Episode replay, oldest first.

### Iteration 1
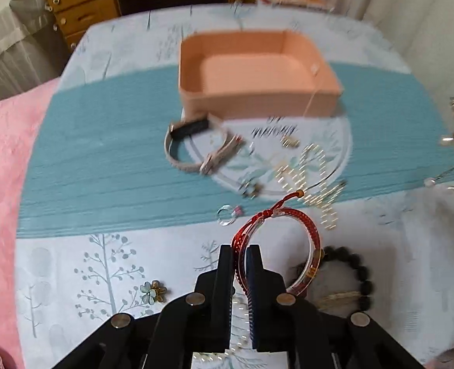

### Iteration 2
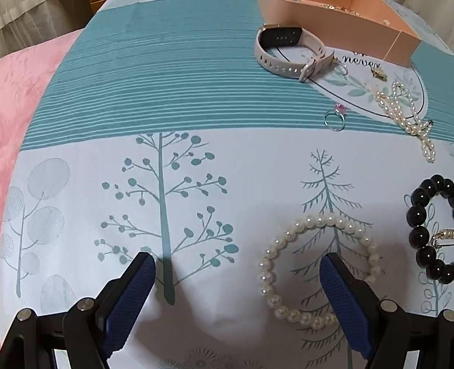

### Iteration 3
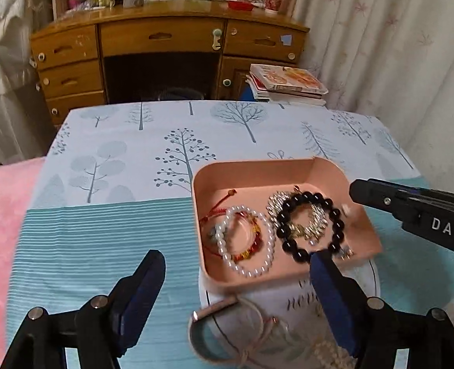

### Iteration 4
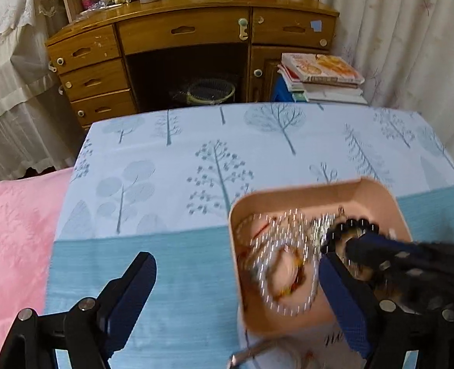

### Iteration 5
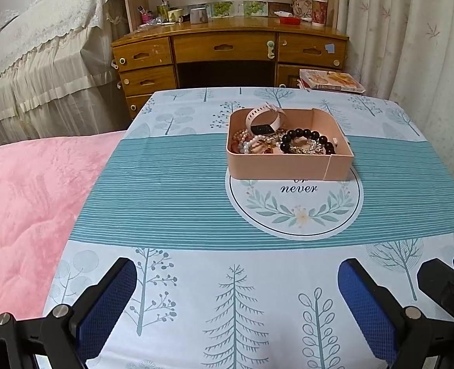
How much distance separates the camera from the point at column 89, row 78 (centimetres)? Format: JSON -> {"result_cm": 104.5}
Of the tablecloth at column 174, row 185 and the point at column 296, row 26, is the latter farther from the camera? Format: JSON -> {"result": true}
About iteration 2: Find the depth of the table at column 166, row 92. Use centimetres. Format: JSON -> {"result_cm": 17.0}
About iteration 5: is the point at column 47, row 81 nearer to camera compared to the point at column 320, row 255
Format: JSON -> {"result": false}
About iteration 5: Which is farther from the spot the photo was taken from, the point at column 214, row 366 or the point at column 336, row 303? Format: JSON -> {"result": "point at column 336, row 303"}
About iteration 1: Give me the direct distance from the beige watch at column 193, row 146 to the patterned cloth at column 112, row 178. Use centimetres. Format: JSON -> {"result_cm": 9.5}
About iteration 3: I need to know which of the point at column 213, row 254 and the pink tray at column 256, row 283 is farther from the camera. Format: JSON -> {"result": "point at column 213, row 254"}
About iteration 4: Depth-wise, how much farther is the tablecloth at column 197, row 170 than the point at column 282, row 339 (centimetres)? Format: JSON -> {"result_cm": 11.8}
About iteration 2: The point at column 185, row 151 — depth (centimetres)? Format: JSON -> {"result_cm": 15.0}
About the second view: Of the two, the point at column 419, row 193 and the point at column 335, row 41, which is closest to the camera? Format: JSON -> {"result": "point at column 419, row 193"}
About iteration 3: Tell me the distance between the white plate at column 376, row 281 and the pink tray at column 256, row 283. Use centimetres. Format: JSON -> {"result_cm": 16.2}
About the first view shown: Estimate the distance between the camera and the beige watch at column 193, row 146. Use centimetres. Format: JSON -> {"result_cm": 25.2}
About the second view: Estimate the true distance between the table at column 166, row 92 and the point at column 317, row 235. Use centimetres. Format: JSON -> {"result_cm": 14.6}
